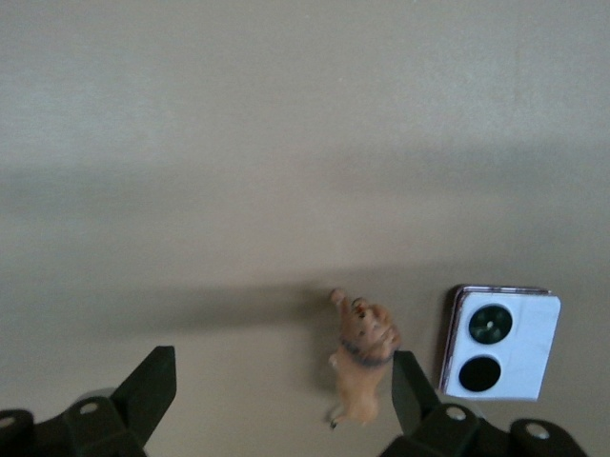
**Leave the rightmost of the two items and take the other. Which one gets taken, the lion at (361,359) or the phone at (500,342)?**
the lion

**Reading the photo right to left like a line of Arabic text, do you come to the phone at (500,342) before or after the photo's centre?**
before

